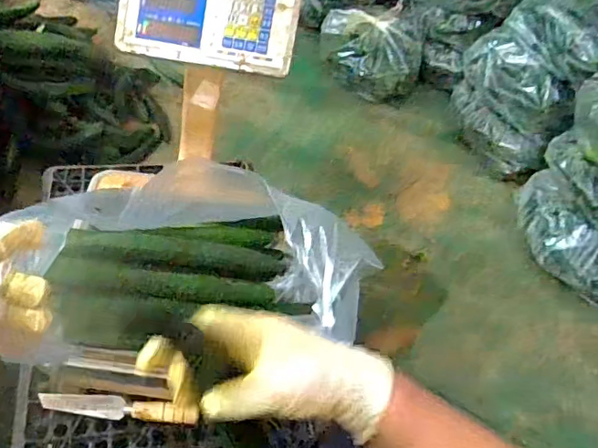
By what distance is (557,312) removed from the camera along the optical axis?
1.243 m

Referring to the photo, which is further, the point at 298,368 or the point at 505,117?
the point at 505,117

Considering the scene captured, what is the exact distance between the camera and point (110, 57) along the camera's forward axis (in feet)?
4.095

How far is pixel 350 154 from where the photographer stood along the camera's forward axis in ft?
4.823

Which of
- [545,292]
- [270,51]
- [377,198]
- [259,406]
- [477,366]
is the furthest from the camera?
[377,198]

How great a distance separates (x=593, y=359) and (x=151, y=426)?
3.123ft

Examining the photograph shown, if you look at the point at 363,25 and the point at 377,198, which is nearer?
the point at 377,198

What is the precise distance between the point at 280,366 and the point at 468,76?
134.7 cm

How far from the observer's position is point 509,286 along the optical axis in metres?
1.274

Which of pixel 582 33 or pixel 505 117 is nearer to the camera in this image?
pixel 582 33

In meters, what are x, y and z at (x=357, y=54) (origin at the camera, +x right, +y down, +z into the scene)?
(0.169, -0.508, 1.595)

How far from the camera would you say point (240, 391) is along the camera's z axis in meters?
0.366

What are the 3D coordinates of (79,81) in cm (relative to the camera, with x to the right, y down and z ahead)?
(-52.0, -33.9, 117.9)

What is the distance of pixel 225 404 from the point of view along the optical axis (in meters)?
0.364

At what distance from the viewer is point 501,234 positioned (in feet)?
4.271

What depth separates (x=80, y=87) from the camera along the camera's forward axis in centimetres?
118.1

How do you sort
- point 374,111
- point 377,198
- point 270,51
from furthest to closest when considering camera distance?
point 374,111, point 377,198, point 270,51

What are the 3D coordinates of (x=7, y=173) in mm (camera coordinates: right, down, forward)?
(-670, -115, 1127)

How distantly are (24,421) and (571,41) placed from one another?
1331 millimetres

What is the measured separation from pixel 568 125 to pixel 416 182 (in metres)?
0.353

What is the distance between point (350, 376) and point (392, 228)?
3.225ft

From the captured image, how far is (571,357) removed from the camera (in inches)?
47.93

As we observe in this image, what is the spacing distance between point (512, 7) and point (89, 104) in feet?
3.623
